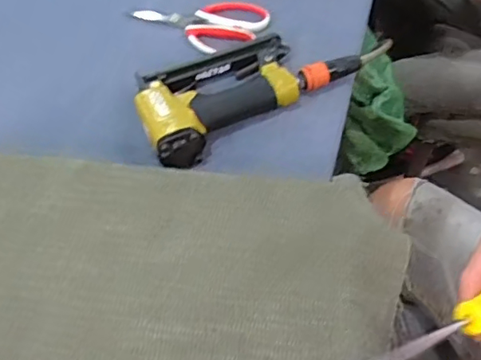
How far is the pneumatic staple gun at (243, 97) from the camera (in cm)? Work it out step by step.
Opposite edges: (144, 131), (385, 48)
Actual size ≈ 28.3 cm
Size in pixels = √((385 − 144)² + (131 − 48)²) = 255 px
Focal length ≈ 550 px
Depth = focal length × actual size / size in pixels = 550 × 28.3 / 255 = 61.0 cm
